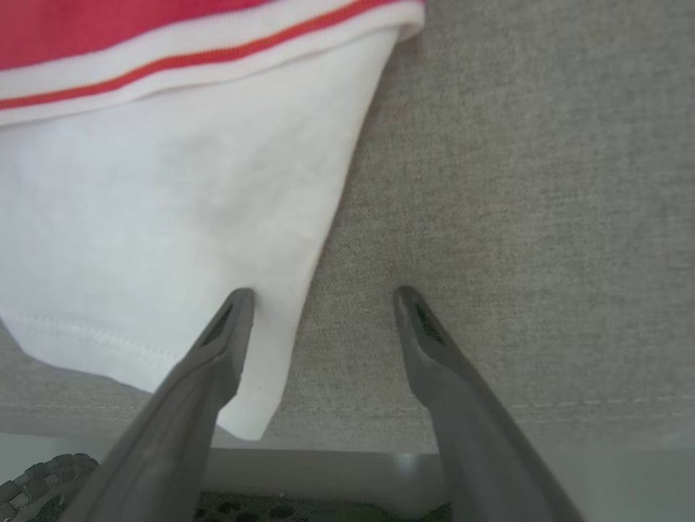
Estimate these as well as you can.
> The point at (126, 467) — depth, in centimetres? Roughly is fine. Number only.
5
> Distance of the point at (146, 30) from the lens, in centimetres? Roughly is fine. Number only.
9
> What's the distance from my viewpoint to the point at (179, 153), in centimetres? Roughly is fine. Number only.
10
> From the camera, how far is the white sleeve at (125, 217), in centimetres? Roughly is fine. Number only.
11
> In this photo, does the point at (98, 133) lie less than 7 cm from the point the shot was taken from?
no
